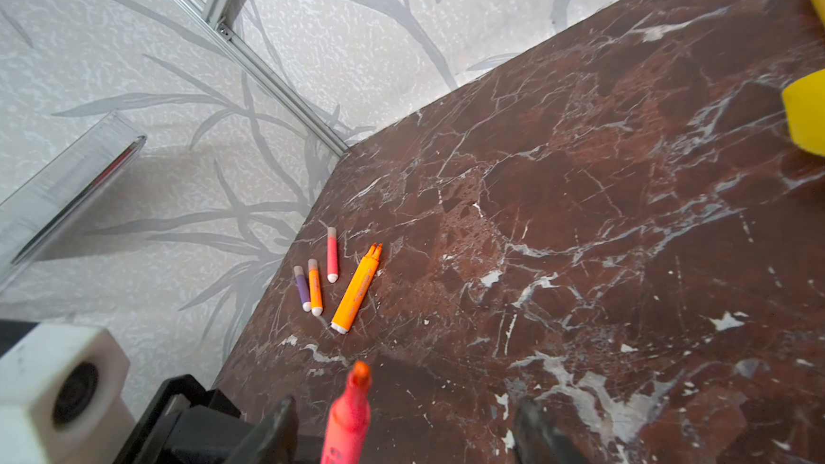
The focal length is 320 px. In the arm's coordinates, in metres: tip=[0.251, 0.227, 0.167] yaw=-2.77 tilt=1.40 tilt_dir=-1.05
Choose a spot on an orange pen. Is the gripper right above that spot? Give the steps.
Orange pen: pixel (345, 315)
Going straight down, the gripper lands: below the image
Offset right in the image: about -0.210 m
Offset up in the image: about 0.207 m
Image right, in the arm's axes = (cos(yaw), sin(yaw)) = (cos(-2.77), sin(-2.77)) = (-0.932, -0.363)
Image up, in the arm's axes = (-sin(yaw), cos(yaw)) = (0.363, -0.932)
Move = offset right * image right + offset up * image up = -0.210 * (-0.932, -0.363) + 0.207 * (0.363, -0.932) = (0.271, -0.117) m
Target = tip + move = (0.251, 0.227) + (0.271, -0.117) = (0.522, 0.110) m
Length of the move = sqrt(0.271^2 + (-0.117)^2) = 0.295 m
Lined up (within 0.02 m)? 0.295 >= 0.02, so no
